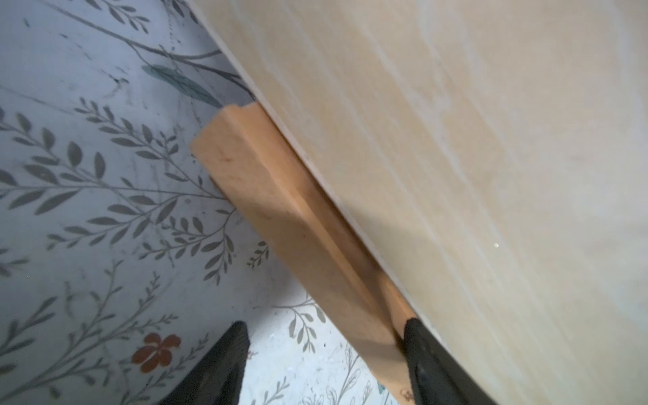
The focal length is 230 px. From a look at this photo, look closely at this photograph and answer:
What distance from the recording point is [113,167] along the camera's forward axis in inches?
3.56

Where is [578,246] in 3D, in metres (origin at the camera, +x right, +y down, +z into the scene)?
(0.075, 0.012, 0.066)

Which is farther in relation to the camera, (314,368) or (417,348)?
(314,368)

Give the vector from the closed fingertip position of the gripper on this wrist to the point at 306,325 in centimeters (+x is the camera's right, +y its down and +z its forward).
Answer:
(-1.0, 1.8, 3.9)

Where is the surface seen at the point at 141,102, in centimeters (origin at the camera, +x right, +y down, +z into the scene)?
(-7.9, -4.0, 9.9)

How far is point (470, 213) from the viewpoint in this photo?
6.7 centimetres

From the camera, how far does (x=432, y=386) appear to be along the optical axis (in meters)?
0.071

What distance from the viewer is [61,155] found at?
0.270 feet

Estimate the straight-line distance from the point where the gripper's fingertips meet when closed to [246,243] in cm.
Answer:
5.6

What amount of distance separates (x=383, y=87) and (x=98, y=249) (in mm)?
112

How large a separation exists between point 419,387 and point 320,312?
0.232ft

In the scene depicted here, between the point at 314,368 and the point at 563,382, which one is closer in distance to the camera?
the point at 563,382

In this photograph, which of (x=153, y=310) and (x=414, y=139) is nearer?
(x=414, y=139)

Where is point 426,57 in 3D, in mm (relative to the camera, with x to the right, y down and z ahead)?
(24, -31, 52)

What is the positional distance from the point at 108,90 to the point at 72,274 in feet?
0.221

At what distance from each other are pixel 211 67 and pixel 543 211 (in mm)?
149

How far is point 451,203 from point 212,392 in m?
0.088

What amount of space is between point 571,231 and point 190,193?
139mm

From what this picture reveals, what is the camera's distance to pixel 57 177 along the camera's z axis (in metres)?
0.081

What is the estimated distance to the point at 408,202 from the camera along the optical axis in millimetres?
70

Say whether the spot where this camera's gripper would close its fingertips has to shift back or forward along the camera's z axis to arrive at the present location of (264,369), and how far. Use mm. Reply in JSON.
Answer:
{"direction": "forward", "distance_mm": 21}

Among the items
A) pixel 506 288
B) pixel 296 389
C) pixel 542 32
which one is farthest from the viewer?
pixel 296 389

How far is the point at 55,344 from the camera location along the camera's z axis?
0.248 ft

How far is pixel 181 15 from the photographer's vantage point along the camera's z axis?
0.370 ft

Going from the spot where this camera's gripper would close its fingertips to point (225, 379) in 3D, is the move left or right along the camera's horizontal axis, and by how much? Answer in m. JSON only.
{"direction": "left", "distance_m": 0.032}

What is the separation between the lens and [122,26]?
98mm

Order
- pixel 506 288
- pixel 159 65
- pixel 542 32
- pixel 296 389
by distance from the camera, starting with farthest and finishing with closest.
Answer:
pixel 296 389
pixel 159 65
pixel 506 288
pixel 542 32
